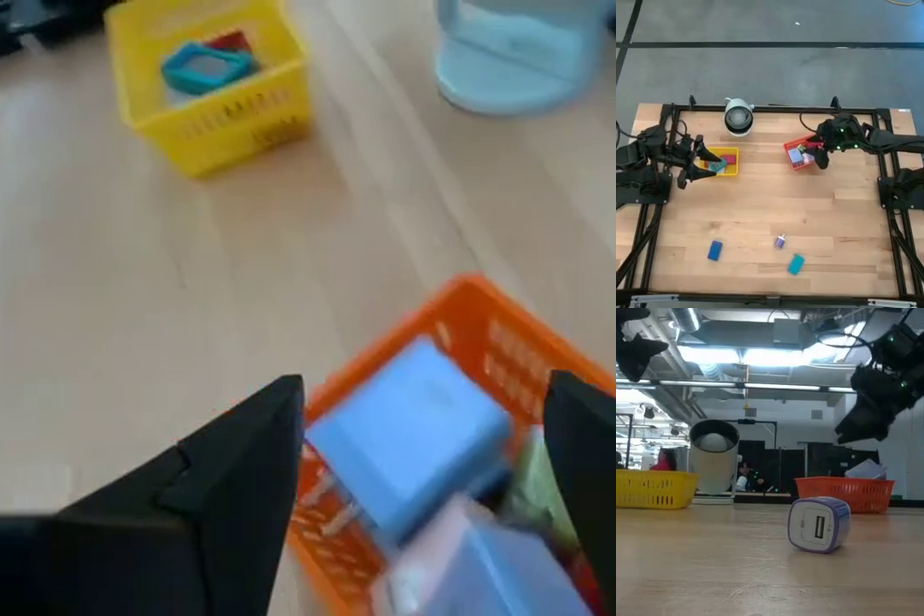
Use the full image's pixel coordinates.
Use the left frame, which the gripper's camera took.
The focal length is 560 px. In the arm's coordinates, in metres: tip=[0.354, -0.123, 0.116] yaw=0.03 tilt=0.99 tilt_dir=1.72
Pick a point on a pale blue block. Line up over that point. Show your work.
Pale blue block: at (407, 430)
Where the gripper would land: (458, 505)
Error right in the image ≈ -0.014 m
Error up in the image ≈ 0.023 m
Image right, in the arm's axes = (cos(yaw), sin(yaw)) = (cos(0.03), sin(0.03)) = (1.000, 0.030)
Image up, in the arm's axes = (-sin(yaw), cos(yaw)) = (-0.030, 1.000)
Move = error right × image right + error up × image up = -0.014 × (1.000, 0.030) + 0.023 × (-0.030, 1.000) = (-0.015, 0.023) m
New position = tip + move = (0.354, -0.123) + (-0.015, 0.023) = (0.339, -0.100) m
Distance to move = √((-0.015)² + 0.023²) = 0.027 m
Lined up already (within 0.02 m)? 0.027 ≥ 0.02, so no
